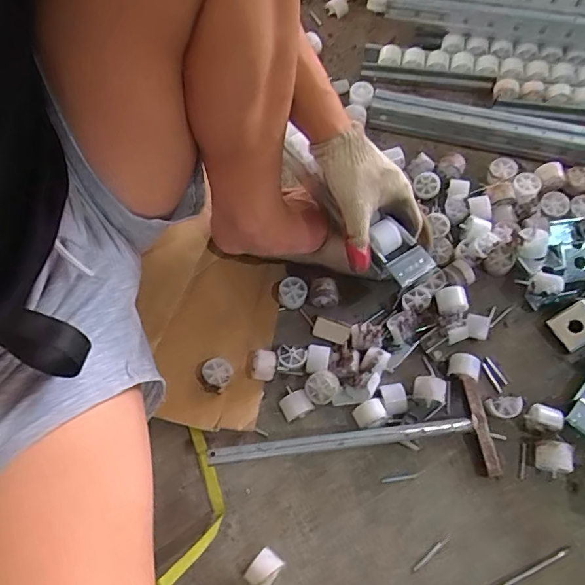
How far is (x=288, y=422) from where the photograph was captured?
563 millimetres

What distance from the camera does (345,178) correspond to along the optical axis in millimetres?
481

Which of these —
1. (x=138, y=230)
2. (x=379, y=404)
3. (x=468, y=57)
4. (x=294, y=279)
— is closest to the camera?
(x=138, y=230)

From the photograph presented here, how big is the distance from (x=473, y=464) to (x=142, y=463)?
344mm

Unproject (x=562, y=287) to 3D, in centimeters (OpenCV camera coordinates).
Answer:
(32.0, -0.6, 58.1)

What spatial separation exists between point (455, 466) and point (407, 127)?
478 mm

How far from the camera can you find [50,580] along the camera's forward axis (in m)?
0.353

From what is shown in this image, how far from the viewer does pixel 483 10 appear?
74.9cm

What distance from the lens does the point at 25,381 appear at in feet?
1.352

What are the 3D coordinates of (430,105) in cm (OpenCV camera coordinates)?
(21.2, -28.9, 75.5)

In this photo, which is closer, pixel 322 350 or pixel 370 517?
pixel 370 517

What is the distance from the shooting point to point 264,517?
52.3cm

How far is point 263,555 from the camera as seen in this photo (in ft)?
1.594

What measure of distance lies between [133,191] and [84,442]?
0.222 meters

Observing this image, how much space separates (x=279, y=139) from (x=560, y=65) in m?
0.565

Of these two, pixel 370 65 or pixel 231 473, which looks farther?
pixel 370 65

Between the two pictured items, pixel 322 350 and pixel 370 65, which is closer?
pixel 322 350

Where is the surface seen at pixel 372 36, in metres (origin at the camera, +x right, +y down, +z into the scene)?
(0.136, -0.439, 0.840)

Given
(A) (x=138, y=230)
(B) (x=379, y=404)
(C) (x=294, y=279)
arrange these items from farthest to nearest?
1. (C) (x=294, y=279)
2. (B) (x=379, y=404)
3. (A) (x=138, y=230)

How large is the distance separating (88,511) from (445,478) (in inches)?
14.12

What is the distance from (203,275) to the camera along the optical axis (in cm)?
62.1

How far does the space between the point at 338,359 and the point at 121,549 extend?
291 millimetres

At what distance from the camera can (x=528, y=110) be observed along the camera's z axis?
2.356 ft
